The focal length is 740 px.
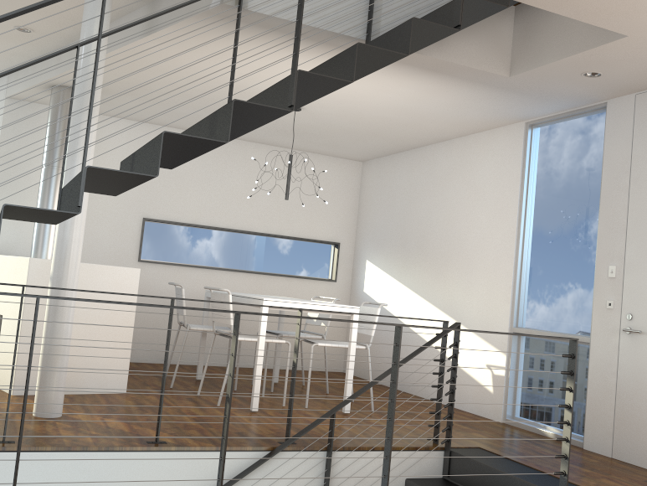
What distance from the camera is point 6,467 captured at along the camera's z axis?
3282 millimetres

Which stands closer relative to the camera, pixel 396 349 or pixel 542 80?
pixel 396 349

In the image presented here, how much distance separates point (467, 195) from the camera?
237 inches

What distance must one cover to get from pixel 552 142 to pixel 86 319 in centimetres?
342

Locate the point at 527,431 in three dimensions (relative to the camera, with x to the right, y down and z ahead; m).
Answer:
(1.38, 1.28, 5.02)

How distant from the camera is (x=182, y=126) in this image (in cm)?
690

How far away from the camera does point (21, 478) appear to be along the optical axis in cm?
331

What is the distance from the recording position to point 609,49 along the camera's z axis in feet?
12.6

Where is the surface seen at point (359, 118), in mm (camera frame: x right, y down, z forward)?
(287, -988, 5884)

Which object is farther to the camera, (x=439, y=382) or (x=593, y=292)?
(x=593, y=292)

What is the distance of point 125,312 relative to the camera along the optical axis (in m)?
5.02

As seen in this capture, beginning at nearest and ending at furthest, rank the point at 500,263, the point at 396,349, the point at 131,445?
the point at 396,349, the point at 131,445, the point at 500,263

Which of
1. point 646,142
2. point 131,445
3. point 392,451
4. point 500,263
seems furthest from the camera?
point 500,263

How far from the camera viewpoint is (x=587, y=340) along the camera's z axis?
467cm

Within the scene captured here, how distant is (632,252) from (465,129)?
1.92 meters

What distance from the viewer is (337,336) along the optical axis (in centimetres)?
765

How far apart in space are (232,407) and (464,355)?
1949mm

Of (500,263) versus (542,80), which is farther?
(500,263)

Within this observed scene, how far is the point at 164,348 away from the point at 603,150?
4241 millimetres

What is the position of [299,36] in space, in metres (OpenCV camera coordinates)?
(-0.09, -0.81, 2.90)

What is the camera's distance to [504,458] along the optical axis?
13.4 ft

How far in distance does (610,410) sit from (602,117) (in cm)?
187

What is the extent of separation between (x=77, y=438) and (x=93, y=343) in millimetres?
1374
